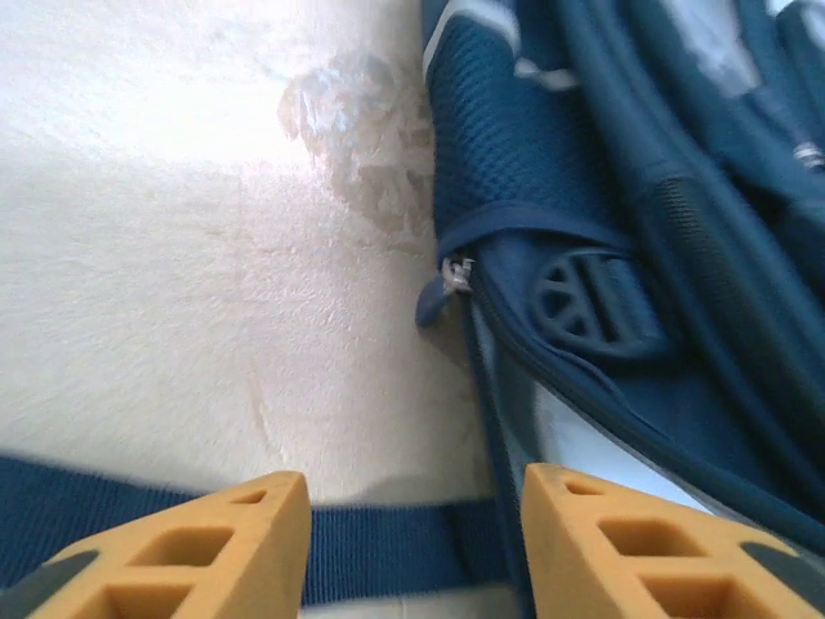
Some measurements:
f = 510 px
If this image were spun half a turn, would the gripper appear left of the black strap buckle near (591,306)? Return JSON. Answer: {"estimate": "no"}
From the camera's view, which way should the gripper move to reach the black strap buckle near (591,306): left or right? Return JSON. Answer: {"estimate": "right"}
